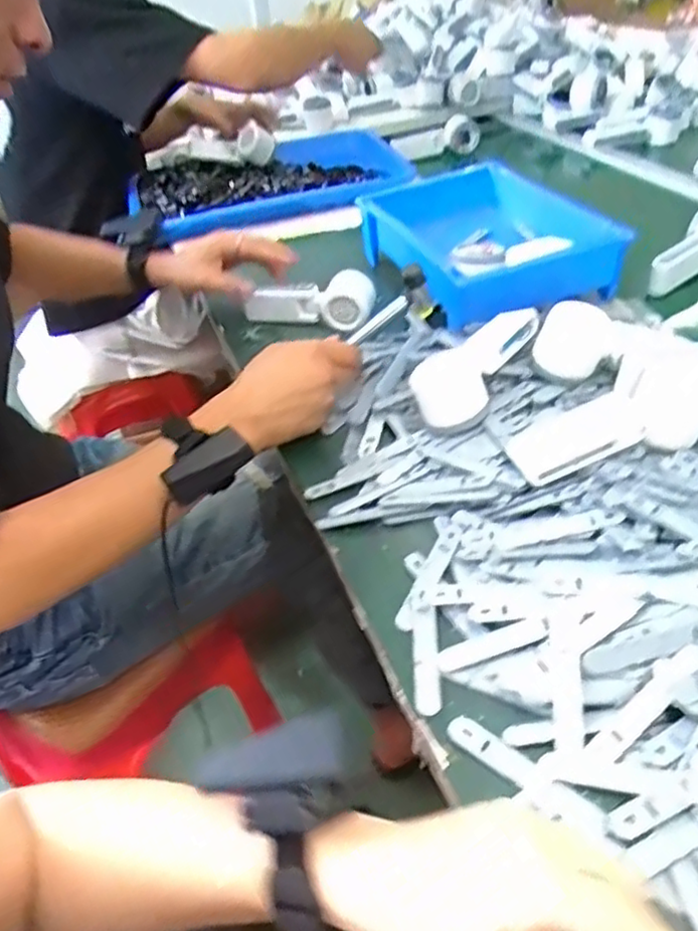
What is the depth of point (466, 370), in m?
0.581
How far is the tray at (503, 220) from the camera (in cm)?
83.3
